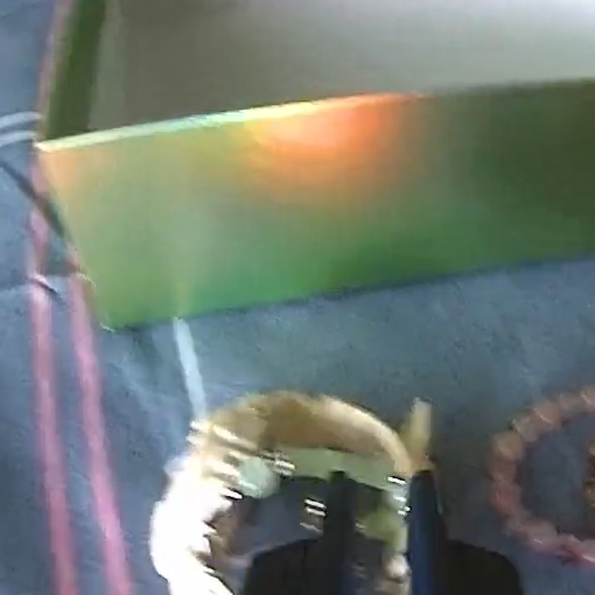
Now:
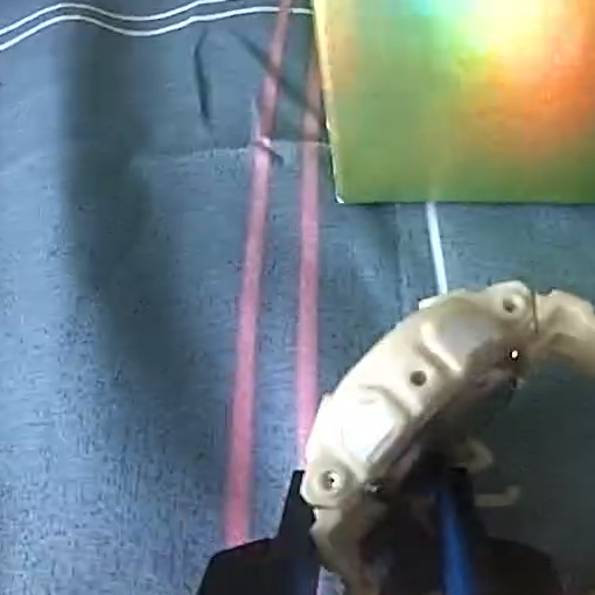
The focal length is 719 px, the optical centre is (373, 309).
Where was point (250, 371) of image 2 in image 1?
[60, 486]
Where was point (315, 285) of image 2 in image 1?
[98, 406]
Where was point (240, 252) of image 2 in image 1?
[35, 384]
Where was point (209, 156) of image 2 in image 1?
out of view
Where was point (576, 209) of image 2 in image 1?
[299, 303]
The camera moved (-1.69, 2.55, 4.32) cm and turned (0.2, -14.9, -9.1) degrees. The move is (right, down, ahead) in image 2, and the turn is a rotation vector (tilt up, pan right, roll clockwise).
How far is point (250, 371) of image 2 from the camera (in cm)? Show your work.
In image 1: (60, 486)
Lens distortion: too large to triangulate
Depth by eye ≈ 15.4 cm
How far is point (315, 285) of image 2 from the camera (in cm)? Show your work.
In image 1: (98, 406)
Lens distortion: too large to triangulate
Depth by eye ≈ 16.9 cm
